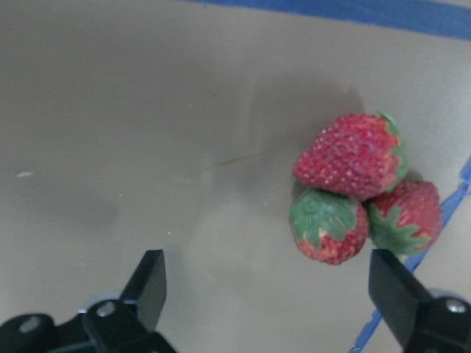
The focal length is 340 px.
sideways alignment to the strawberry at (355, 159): 3 centimetres right
